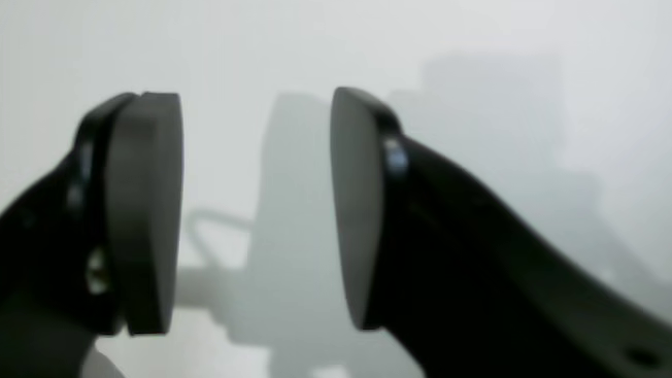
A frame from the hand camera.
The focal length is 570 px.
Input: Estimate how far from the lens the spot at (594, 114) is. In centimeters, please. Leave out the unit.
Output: 19.2
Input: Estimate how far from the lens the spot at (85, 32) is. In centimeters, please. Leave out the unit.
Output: 19.8
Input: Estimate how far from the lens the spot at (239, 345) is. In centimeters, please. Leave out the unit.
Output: 18.8
